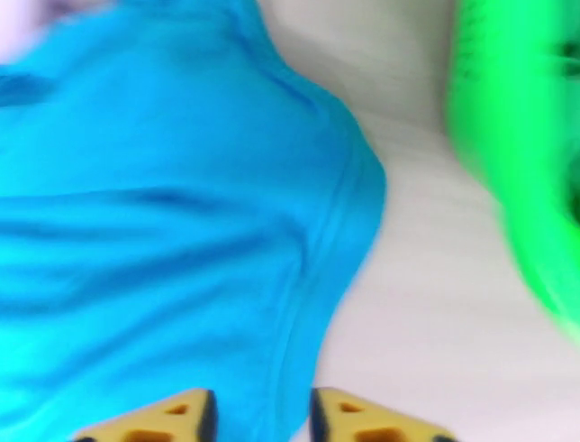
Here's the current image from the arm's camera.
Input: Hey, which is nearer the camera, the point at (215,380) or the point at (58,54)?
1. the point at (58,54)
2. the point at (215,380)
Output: 1. the point at (58,54)
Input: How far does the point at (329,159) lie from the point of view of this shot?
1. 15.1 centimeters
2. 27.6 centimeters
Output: 1. 15.1 centimeters
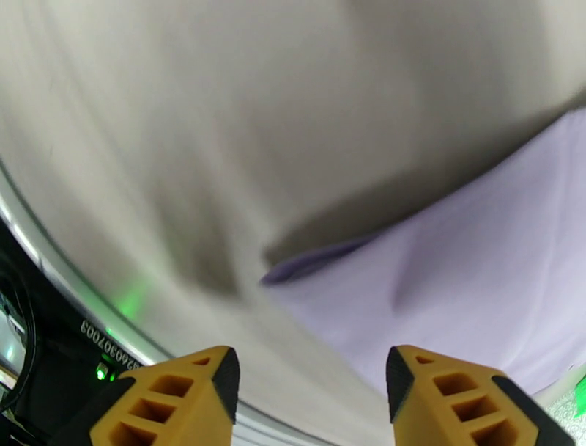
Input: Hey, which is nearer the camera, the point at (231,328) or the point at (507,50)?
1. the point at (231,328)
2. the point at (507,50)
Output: 2. the point at (507,50)
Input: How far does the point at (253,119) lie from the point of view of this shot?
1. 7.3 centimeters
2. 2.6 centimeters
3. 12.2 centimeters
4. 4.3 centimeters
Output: 1. 7.3 centimeters
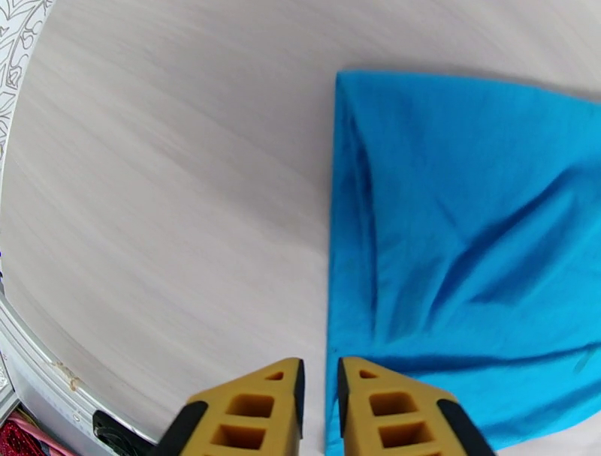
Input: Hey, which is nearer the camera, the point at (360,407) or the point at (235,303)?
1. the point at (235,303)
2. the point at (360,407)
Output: 2. the point at (360,407)
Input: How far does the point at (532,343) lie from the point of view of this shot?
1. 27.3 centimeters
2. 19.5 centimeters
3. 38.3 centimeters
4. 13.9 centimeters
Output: 4. 13.9 centimeters
